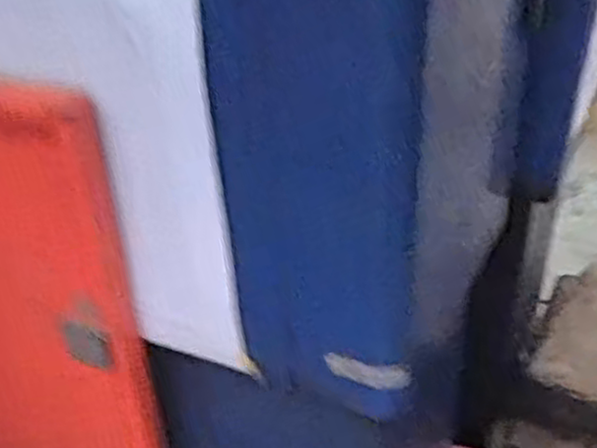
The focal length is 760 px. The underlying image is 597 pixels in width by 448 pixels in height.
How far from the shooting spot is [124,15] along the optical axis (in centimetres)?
42.1

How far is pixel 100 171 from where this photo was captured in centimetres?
51.1

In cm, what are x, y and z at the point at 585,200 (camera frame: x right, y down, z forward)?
(54.6, -4.4, 150.0)

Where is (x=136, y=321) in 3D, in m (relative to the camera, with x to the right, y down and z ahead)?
(-0.124, 0.075, 0.570)

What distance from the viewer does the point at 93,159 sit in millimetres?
503

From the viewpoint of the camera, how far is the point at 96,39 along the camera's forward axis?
1.435 ft

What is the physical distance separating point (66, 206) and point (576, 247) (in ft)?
3.467

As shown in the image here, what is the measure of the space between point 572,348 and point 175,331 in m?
0.497

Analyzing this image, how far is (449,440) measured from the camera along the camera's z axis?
2.940 feet

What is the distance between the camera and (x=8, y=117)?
481mm

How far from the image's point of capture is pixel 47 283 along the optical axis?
1.813 feet

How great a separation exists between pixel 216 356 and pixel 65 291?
0.404 ft

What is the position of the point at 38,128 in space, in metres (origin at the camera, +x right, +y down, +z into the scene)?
(-0.169, -0.062, 0.485)

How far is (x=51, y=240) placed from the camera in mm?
534

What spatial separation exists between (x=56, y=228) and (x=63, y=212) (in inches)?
0.59

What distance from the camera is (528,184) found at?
719mm
